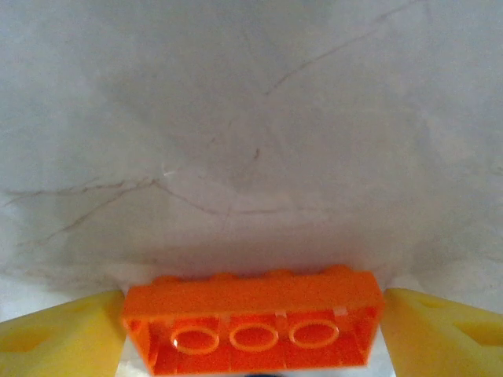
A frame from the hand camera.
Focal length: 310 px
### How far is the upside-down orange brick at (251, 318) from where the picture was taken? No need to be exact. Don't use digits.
eight centimetres

